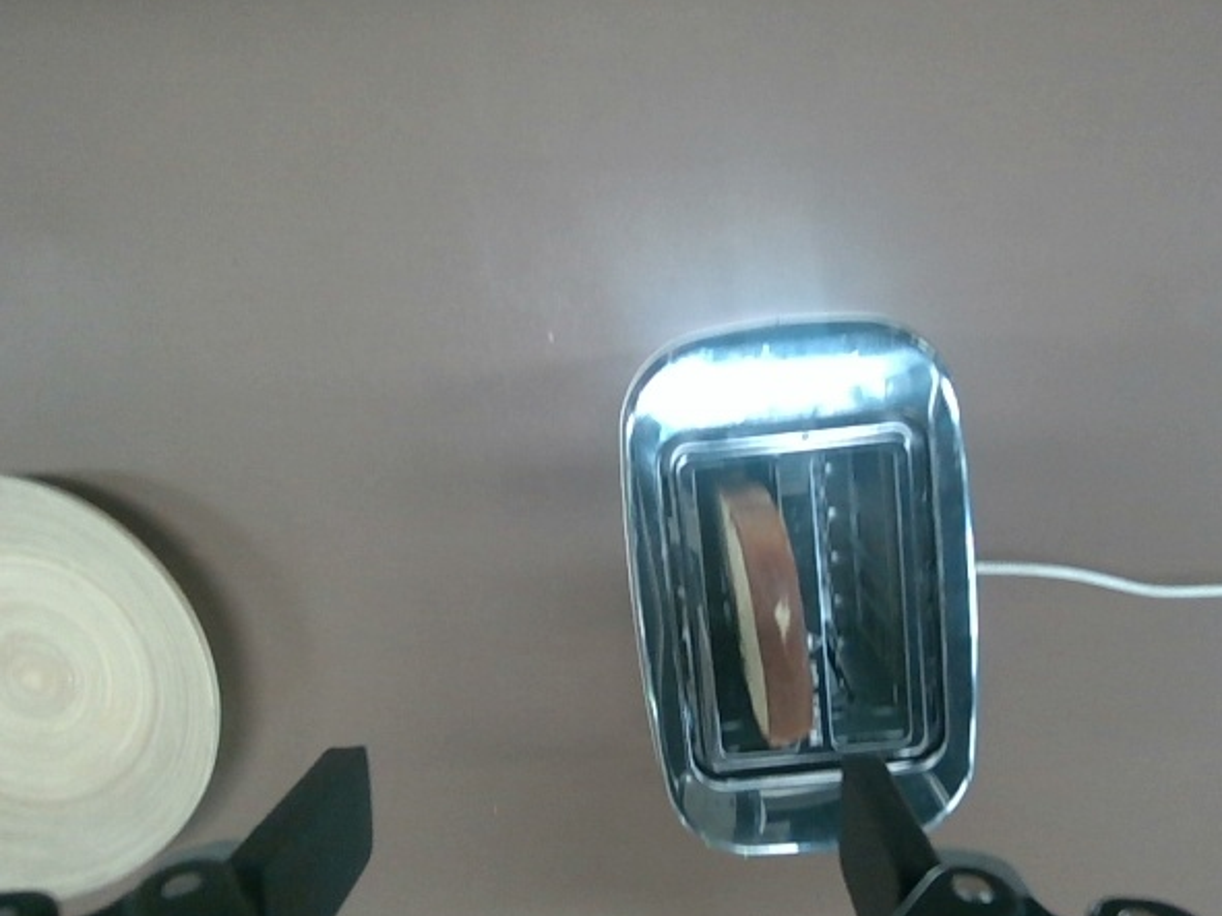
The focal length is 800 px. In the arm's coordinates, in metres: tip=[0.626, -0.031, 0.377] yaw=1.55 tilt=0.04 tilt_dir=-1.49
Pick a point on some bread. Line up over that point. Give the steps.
Bread: pixel (759, 561)
Where the gripper would land: (658, 557)
Offset right in the picture ≈ 0.042 m
Offset up in the picture ≈ 0.011 m
Picture right, in the arm's axes = (cos(yaw), sin(yaw)) = (cos(1.55), sin(1.55)) = (0.021, 1.000)
Picture up, in the arm's axes = (-sin(yaw), cos(yaw)) = (-1.000, 0.021)
Move = offset right × picture right + offset up × picture up = 0.042 × (0.021, 1.000) + 0.011 × (-1.000, 0.021) = (-0.010, 0.042) m
New position = tip + move = (0.626, -0.031) + (-0.010, 0.042) = (0.616, 0.011) m
Distance to move = √((-0.010)² + 0.042²) = 0.043 m
Lined up to begin with (within 0.02 m)? 0.043 ≥ 0.02, so no
